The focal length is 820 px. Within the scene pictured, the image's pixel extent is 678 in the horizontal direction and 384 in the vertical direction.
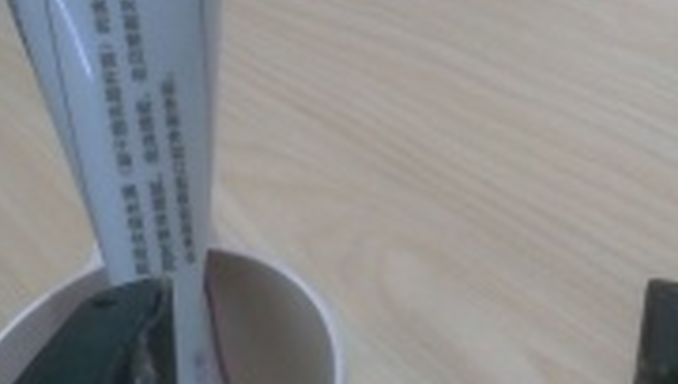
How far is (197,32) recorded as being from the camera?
132 millimetres

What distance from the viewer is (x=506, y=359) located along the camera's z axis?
25.7cm

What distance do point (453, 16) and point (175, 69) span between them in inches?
11.84

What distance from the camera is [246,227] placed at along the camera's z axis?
32.3 centimetres

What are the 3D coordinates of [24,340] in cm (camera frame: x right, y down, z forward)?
(-6.5, 3.1, 16.5)

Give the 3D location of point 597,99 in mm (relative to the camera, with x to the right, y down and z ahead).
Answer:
(107, -38, 348)

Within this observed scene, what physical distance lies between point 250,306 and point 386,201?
152 mm

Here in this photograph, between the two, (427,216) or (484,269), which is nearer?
(484,269)

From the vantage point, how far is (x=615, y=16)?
0.390 m

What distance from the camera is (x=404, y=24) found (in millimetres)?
414

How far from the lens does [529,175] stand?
0.319 m

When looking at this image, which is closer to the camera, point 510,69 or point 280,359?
point 280,359

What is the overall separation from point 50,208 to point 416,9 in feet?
0.664

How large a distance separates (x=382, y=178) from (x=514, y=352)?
9.9 cm

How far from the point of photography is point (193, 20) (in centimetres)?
13.2

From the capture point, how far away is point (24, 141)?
1.295ft

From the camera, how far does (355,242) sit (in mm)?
307

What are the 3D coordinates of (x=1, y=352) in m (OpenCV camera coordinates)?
(-0.068, 0.032, 0.161)

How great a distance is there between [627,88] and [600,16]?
0.186 ft

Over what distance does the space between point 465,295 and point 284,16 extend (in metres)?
0.214

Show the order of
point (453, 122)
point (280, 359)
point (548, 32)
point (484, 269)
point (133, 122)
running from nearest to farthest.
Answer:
point (133, 122), point (280, 359), point (484, 269), point (453, 122), point (548, 32)

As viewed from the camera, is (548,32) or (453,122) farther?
(548,32)

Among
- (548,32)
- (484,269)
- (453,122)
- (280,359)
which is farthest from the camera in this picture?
(548,32)
